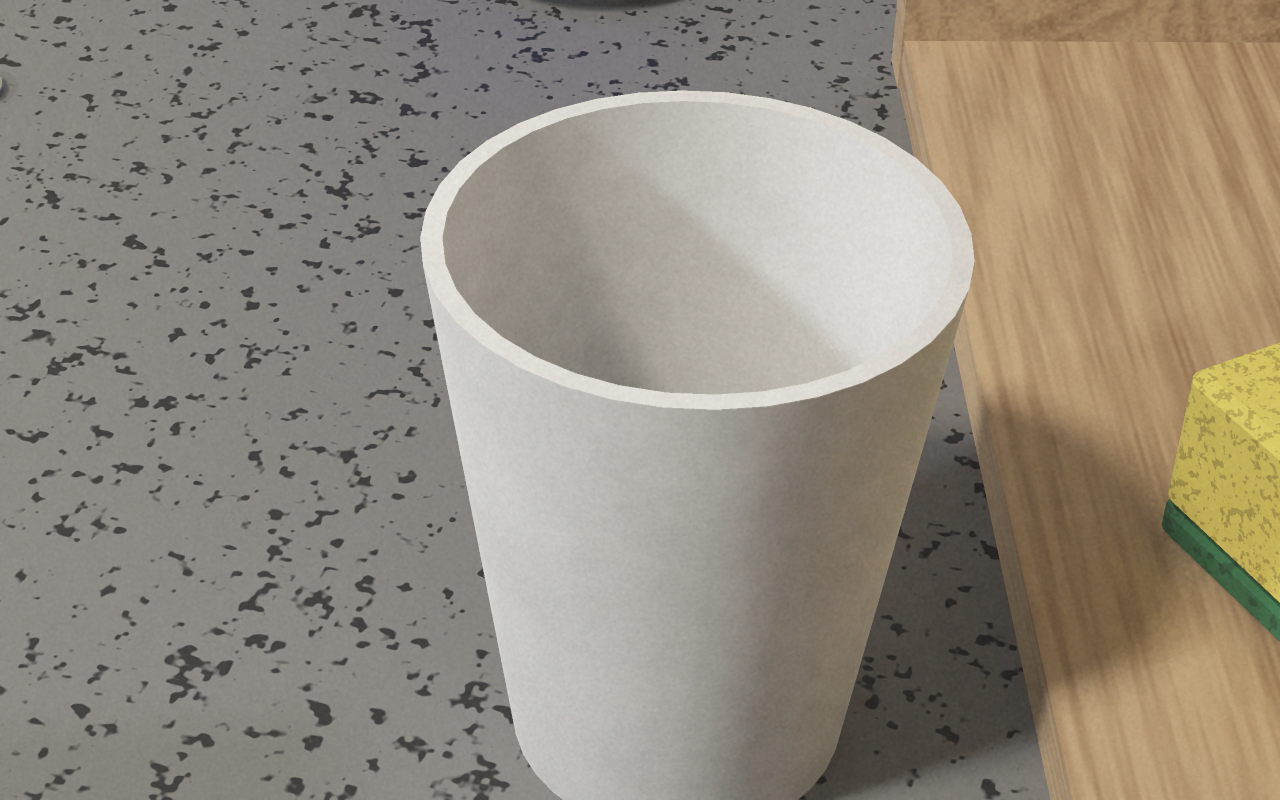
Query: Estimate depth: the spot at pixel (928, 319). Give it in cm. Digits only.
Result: 30.9
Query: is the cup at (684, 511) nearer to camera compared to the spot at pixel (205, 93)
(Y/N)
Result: Y.
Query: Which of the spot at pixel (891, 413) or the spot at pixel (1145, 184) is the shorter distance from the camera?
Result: spot at pixel (891, 413)
